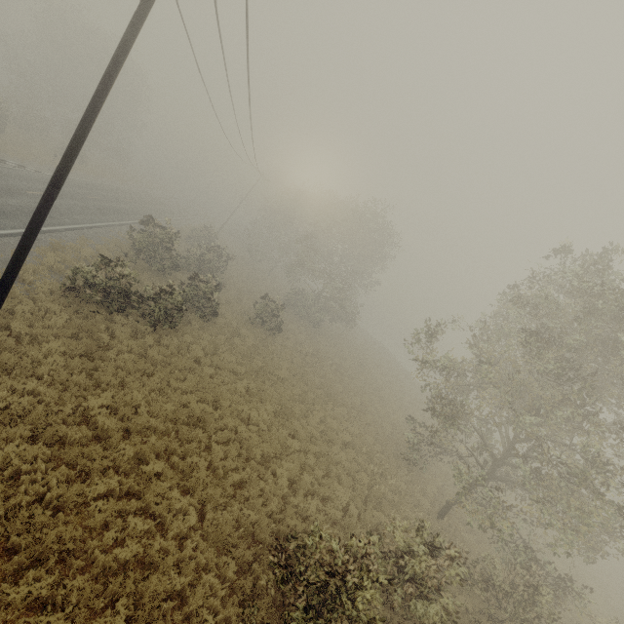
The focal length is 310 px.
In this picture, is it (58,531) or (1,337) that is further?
(1,337)

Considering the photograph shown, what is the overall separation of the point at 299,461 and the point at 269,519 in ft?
12.2

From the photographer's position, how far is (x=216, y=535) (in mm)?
8234

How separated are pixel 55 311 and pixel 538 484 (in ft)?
66.5

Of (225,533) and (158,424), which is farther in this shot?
(158,424)

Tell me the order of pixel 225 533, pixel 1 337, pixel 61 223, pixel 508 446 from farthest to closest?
pixel 61 223 > pixel 508 446 > pixel 1 337 > pixel 225 533

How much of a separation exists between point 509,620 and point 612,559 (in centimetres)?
2462

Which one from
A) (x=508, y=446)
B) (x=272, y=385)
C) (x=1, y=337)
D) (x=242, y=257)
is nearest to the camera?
(x=1, y=337)

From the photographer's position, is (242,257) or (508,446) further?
(242,257)

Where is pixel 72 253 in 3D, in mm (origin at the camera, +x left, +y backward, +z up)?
(13210, -17219, 3202)

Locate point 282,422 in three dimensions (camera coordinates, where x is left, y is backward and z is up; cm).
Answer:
(140, -1468, -521)

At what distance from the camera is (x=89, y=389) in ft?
33.2

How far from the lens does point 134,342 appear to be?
13.0m

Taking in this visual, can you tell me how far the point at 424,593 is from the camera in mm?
8172

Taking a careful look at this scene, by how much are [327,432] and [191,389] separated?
7.40 meters

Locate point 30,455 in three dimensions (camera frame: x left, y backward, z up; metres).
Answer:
(6.46, -7.16, -3.30)

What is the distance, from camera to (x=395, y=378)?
1367 inches

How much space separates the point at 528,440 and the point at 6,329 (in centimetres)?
2062
